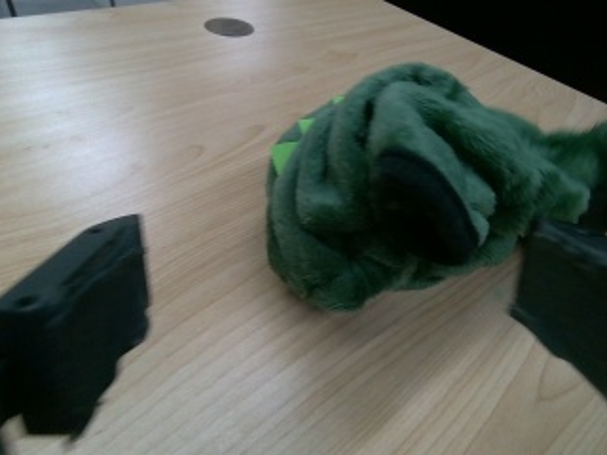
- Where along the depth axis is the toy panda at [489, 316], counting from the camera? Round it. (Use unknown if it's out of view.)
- unknown
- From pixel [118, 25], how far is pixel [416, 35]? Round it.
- Approximately 32 cm
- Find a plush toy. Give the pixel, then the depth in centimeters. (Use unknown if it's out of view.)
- [399, 179], 12 cm
